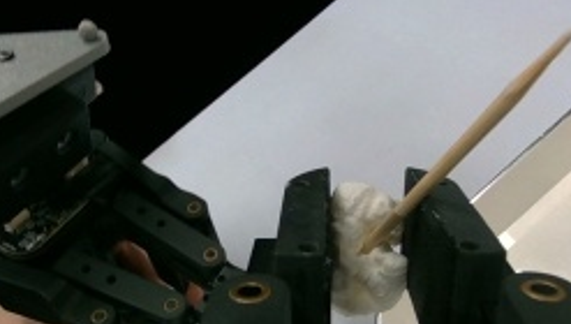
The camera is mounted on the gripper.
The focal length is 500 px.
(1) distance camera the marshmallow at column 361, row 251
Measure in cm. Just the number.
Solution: 8.6
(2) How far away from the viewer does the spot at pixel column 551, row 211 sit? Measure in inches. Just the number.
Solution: 7.3
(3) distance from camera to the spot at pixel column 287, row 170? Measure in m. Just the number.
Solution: 0.333
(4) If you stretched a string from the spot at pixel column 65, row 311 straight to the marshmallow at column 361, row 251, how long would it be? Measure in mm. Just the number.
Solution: 116
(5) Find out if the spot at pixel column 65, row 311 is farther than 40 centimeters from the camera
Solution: no
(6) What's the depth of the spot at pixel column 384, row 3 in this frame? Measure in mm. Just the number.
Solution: 432
